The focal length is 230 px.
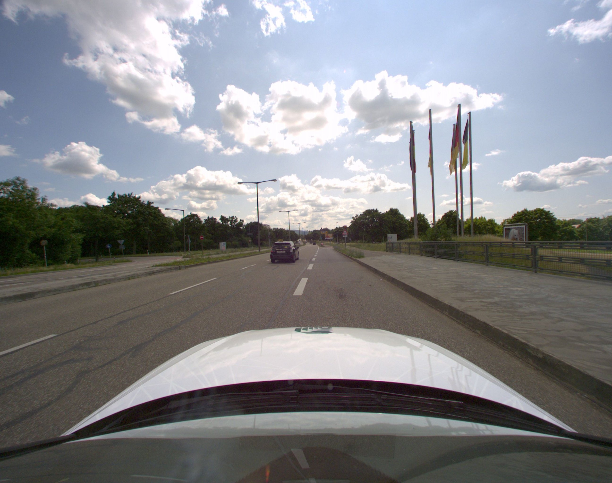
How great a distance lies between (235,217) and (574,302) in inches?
3191

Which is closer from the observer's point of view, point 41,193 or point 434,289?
point 434,289

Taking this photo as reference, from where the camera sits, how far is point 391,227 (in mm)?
79723

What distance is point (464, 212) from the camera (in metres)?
32.0

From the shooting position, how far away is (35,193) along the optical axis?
1986 cm

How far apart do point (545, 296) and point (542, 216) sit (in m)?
89.0

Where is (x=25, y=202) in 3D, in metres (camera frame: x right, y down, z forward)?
(-24.92, -3.23, 20.05)

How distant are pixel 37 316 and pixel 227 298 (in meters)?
3.73

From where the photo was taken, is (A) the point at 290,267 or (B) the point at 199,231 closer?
(A) the point at 290,267

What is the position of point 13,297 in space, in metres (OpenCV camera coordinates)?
(-7.72, 1.46, 5.95)

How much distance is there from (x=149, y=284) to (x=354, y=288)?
7.37 m

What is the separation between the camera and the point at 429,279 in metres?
7.41

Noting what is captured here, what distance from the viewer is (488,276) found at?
7233 mm

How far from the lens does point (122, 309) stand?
207 inches

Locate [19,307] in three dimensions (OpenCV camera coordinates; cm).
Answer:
(-693, 159, 546)

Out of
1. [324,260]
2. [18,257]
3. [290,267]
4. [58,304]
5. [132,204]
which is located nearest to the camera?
[58,304]

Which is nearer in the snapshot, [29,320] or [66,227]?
[29,320]

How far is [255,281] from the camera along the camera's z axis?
8.63m

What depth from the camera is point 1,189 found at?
61.8 ft

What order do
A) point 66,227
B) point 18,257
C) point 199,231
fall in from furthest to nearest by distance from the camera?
1. point 199,231
2. point 66,227
3. point 18,257

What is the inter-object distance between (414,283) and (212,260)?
47.3 ft

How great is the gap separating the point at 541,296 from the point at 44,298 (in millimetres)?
12268

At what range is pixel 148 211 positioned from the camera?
2092 inches
